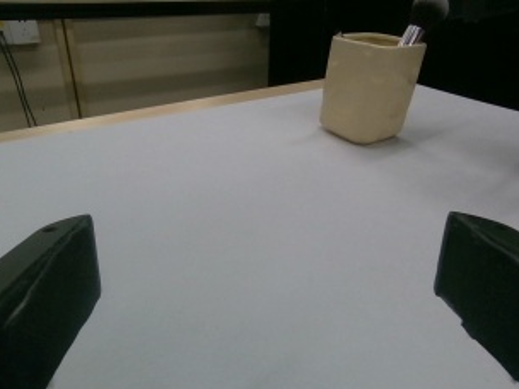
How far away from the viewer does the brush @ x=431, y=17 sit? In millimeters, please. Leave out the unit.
387
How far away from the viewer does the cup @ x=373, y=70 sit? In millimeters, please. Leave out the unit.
379
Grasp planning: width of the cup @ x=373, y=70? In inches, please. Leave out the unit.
3.7
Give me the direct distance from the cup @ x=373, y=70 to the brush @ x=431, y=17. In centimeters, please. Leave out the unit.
8.8
